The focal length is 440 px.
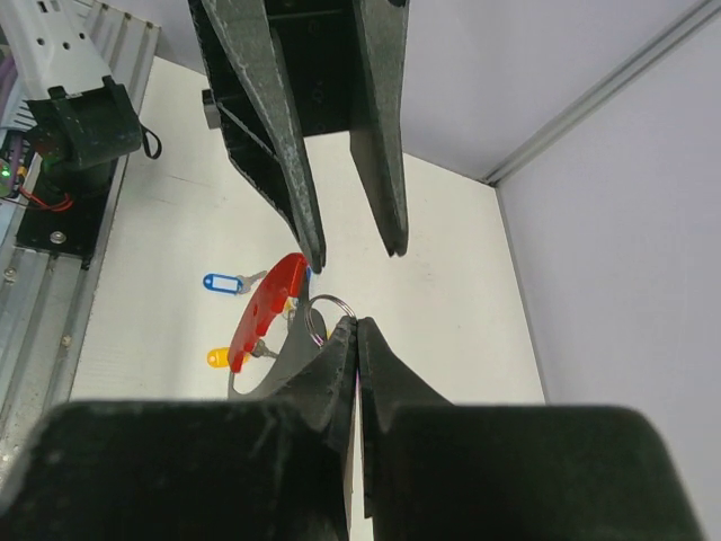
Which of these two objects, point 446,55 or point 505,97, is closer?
point 446,55

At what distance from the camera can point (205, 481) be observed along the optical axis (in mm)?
30

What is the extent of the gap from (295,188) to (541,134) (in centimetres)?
89.3

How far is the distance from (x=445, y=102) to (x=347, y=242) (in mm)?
358

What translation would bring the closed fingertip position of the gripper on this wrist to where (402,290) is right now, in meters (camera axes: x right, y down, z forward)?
(0.066, 0.009, 0.547)

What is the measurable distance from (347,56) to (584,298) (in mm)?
734

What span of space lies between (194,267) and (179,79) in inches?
12.16

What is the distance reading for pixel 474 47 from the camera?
2.363 feet

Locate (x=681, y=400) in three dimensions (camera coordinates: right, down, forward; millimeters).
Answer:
(450, 179, 612)

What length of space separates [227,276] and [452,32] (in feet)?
1.71

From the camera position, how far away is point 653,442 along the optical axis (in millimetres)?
33

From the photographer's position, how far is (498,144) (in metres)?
0.93

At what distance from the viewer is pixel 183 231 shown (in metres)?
0.55

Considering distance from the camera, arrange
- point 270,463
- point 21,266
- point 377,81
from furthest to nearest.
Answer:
point 21,266, point 377,81, point 270,463

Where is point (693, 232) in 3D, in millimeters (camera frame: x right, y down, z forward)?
(487, -60, 637)

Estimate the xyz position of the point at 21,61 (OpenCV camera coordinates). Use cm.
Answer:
(-29.3, -18.2, 37.4)

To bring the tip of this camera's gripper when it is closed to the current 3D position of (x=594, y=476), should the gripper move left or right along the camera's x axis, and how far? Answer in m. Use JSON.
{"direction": "right", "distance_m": 0.018}

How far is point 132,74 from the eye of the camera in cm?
60.4

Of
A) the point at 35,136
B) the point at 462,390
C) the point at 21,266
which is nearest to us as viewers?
the point at 35,136

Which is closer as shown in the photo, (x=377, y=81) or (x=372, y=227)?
(x=377, y=81)

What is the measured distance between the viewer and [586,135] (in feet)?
2.71

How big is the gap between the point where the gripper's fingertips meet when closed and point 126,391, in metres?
0.39

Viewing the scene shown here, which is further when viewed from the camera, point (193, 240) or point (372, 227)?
point (372, 227)

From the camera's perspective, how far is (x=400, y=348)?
646 mm

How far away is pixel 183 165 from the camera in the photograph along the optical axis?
0.59m

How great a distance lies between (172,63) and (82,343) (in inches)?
17.29

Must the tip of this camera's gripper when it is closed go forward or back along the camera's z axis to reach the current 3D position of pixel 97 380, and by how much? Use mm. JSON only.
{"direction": "forward", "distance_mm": 283}
